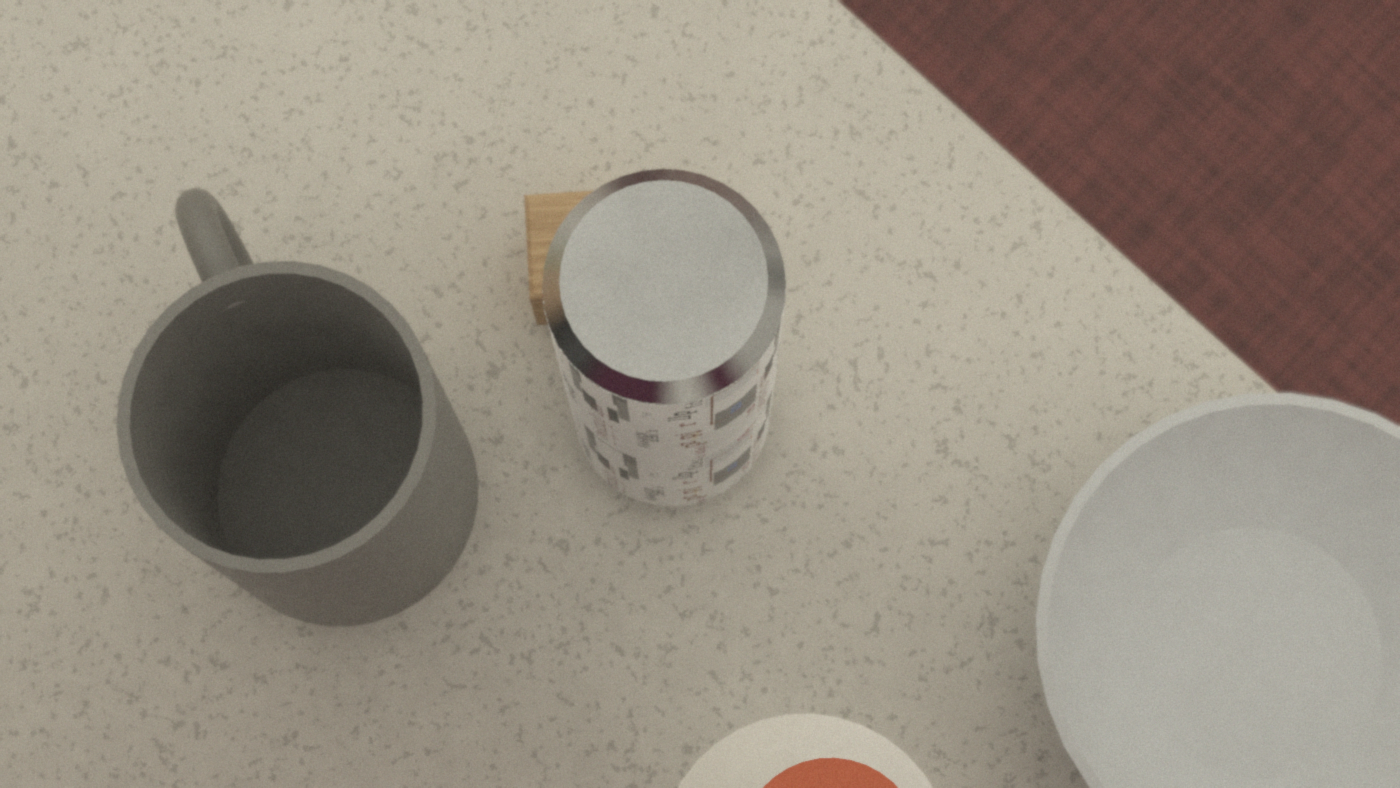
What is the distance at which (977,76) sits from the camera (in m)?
1.35

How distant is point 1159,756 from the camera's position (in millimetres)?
584

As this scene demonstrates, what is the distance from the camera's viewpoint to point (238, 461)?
0.61 meters

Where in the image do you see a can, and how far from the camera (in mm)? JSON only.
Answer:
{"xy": [667, 332], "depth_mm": 480}

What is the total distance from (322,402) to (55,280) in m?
0.08

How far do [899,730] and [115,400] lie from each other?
0.23 meters

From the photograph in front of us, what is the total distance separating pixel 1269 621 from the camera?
23.46 inches

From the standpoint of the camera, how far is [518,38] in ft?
2.09

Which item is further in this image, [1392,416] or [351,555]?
[1392,416]

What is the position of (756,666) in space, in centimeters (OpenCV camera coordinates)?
(1.5, 7.3, 59.8)

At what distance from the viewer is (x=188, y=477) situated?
1.870 feet

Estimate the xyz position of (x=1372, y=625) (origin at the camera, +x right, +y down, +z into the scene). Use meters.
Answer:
(0.179, 0.062, 0.596)

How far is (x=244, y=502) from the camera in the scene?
0.60 metres

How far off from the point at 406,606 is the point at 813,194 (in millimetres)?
160

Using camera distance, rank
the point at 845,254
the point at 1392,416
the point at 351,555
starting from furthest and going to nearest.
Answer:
the point at 1392,416 → the point at 845,254 → the point at 351,555

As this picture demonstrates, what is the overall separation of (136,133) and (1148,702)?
320 mm

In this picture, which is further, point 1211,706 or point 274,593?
point 1211,706

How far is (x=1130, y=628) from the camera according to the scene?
0.59 m
